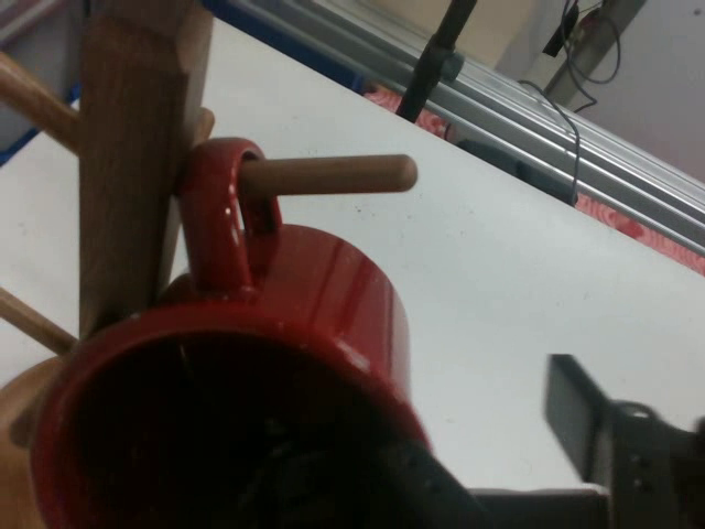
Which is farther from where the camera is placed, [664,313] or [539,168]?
[539,168]

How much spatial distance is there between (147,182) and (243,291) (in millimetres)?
35

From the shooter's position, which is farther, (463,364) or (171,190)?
(463,364)

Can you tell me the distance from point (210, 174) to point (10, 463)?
27.9cm

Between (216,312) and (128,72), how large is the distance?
0.054 metres

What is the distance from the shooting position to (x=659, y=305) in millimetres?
631

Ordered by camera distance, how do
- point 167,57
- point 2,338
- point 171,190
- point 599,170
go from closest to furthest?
point 167,57 → point 171,190 → point 2,338 → point 599,170

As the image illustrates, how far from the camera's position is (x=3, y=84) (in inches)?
6.21

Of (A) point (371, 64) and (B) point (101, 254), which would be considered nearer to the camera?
(B) point (101, 254)

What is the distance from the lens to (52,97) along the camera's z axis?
0.163m

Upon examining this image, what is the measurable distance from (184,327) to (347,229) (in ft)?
1.371

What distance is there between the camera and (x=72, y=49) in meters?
0.875

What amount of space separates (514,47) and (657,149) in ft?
1.000

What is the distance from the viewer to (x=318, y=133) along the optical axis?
0.623 meters

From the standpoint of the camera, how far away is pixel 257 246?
0.194 metres

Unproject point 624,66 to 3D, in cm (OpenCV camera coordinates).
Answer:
(39.4, -28.7, 97.9)

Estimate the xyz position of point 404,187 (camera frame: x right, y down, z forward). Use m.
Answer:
(0.012, -0.018, 0.158)

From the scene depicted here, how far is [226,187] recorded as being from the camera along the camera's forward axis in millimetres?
160

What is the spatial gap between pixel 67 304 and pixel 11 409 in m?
0.091

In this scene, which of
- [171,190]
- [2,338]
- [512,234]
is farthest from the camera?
[512,234]

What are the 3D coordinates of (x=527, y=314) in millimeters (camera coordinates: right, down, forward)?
(149, 44, 572)

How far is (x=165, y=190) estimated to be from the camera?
16.4cm

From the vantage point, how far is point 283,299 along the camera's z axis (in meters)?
0.161
